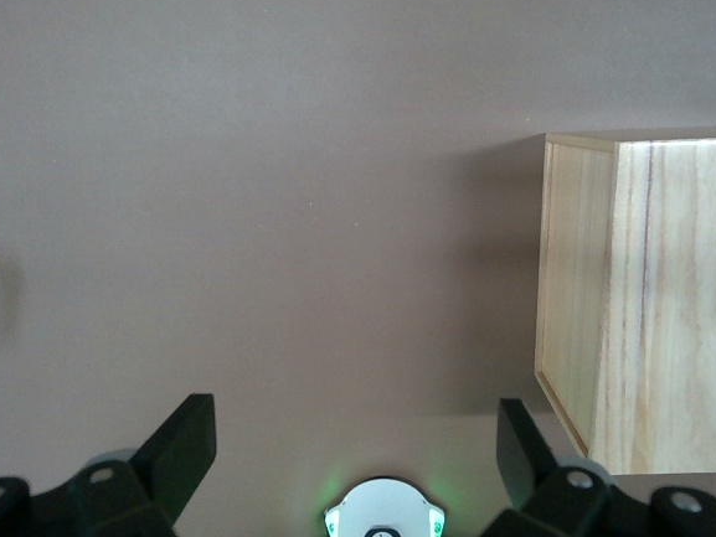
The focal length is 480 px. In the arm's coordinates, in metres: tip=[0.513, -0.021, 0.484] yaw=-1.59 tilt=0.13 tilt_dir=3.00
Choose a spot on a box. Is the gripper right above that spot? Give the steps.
Box: pixel (663, 301)
Going straight down, the gripper lands at: (385, 212)
Error right in the picture ≈ 0.264 m
Error up in the picture ≈ -0.058 m
Picture right, in the arm's axes = (cos(yaw), sin(yaw)) = (cos(-1.59), sin(-1.59)) = (-0.019, -1.000)
Picture up, in the arm's axes = (-sin(yaw), cos(yaw)) = (1.000, -0.019)
Move = error right * picture right + error up * picture up = 0.264 * (-0.019, -1.000) + (-0.058) * (1.000, -0.019) = (-0.063, -0.263) m
New position = tip + move = (0.513, -0.021) + (-0.063, -0.263) = (0.450, -0.284) m
Distance to move = sqrt((-0.063)^2 + (-0.263)^2) = 0.270 m
Lined up (within 0.02 m)? 0.270 >= 0.02, so no
